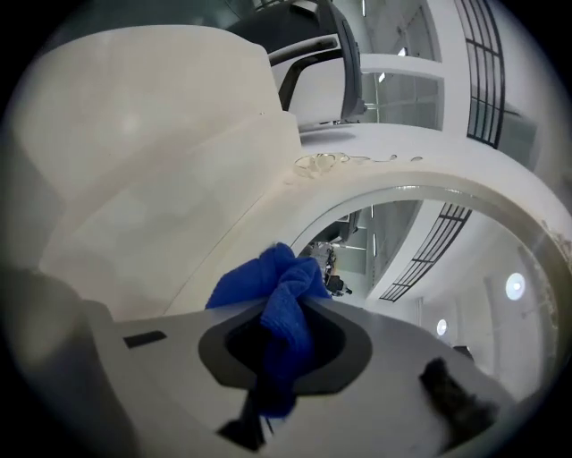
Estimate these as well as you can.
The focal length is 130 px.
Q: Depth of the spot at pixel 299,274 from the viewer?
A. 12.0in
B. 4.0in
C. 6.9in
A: B
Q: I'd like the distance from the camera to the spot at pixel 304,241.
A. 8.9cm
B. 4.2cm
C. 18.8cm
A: C
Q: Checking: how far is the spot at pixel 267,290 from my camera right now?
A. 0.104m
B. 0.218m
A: A
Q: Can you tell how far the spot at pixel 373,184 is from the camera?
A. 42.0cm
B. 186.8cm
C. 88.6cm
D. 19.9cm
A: D
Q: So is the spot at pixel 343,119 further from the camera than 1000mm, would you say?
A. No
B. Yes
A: A
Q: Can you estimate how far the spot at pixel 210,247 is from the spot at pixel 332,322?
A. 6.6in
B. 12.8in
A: A
